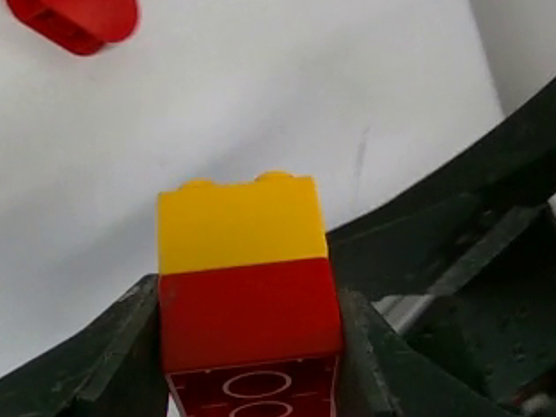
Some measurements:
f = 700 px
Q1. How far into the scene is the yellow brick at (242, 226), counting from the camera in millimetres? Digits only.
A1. 133

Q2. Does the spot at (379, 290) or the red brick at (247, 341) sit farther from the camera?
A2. spot at (379, 290)

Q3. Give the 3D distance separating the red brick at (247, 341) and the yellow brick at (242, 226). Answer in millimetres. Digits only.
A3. 23

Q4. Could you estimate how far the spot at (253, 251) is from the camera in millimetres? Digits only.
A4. 130

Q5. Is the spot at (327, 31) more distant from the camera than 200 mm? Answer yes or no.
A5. Yes.

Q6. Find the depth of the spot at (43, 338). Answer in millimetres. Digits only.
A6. 352

